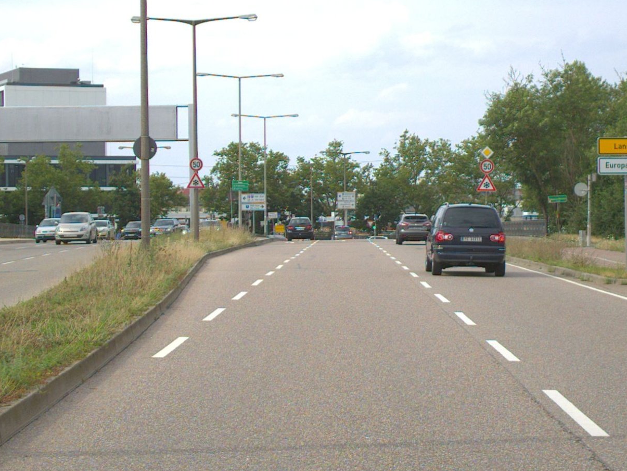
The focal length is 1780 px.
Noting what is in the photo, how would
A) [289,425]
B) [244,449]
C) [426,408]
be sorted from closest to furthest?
[244,449]
[289,425]
[426,408]

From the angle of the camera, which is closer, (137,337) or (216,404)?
(216,404)

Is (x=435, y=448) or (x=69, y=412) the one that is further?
(x=69, y=412)

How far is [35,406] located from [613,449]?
12.6 ft

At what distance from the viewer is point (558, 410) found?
13.4 metres

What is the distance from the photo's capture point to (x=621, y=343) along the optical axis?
20.6m

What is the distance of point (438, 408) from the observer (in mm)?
13420

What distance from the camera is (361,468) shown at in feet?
34.1

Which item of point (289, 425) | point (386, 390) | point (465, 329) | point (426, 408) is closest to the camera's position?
point (289, 425)

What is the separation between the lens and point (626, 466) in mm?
10593

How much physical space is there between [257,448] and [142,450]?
724 millimetres

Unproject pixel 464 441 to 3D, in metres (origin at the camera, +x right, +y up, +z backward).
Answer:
(0.99, -1.34, -11.67)

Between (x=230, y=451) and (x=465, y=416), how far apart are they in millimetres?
2519

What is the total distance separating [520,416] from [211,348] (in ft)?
21.5

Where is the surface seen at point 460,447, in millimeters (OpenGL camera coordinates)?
(931, -1336, -11315)

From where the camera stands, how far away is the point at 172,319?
23476 mm

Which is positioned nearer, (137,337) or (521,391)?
(521,391)

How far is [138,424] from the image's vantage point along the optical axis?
12340mm

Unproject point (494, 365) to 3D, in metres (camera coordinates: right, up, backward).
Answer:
(1.76, -1.25, -17.33)

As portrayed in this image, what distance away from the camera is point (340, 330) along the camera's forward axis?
72.4 ft

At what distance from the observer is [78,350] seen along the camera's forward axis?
51.6 feet

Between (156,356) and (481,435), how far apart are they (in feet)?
22.0

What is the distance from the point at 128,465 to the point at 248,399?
3.65m
